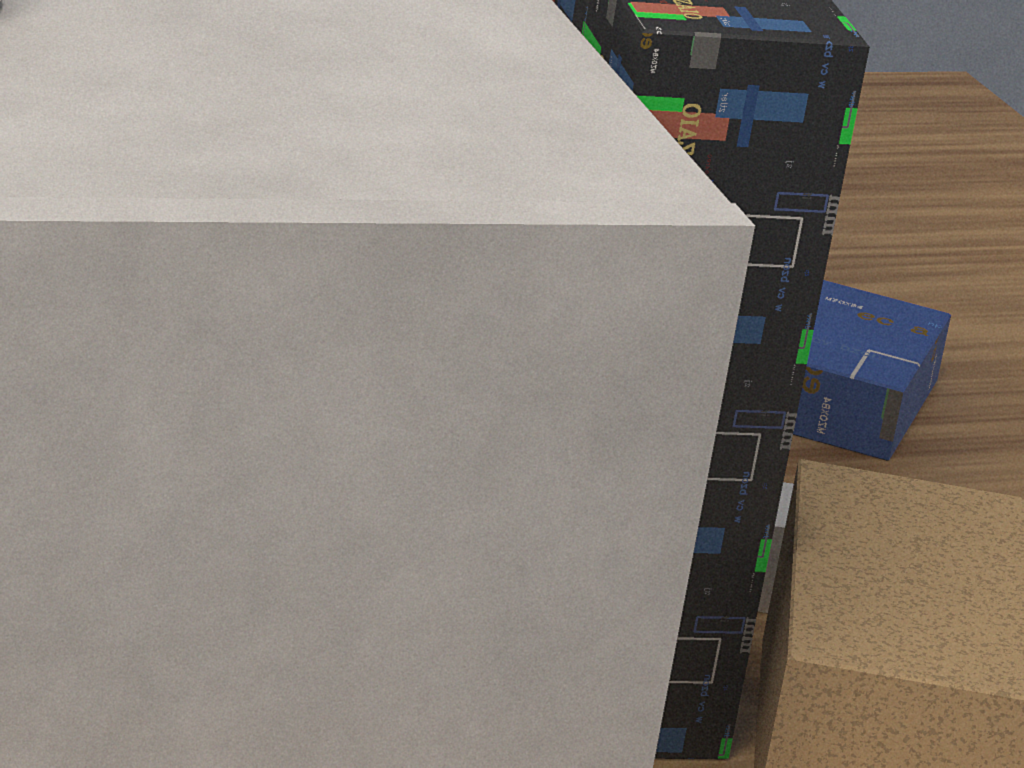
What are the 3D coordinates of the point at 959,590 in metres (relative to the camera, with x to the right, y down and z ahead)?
(0.121, 0.056, 1.005)

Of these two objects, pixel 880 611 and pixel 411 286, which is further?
pixel 880 611

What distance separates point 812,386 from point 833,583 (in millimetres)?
223

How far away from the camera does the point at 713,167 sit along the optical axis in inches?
37.11

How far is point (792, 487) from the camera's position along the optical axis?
1.119m

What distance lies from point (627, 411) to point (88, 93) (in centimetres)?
14.4

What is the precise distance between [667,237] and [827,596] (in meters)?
0.191

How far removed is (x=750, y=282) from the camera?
960 mm

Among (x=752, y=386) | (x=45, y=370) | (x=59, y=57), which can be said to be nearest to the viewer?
(x=45, y=370)

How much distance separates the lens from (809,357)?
3.991 feet

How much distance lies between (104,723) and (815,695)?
0.209 m

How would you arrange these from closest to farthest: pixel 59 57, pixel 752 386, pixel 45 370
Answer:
pixel 45 370
pixel 59 57
pixel 752 386

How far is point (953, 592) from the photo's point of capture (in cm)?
100.3

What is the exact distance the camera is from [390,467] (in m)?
0.834

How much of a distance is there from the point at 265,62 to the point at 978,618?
255 mm

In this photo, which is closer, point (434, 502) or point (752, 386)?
point (434, 502)

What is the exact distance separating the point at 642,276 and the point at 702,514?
169 mm

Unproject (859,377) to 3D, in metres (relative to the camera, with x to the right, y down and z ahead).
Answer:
(0.113, -0.002, 1.208)

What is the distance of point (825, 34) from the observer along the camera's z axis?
93.8 cm

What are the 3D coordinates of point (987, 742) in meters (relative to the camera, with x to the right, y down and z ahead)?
(0.124, 0.093, 0.962)

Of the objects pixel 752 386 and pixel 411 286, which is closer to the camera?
pixel 411 286

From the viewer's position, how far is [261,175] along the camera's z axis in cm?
82.1

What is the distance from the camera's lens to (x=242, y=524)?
0.828 metres
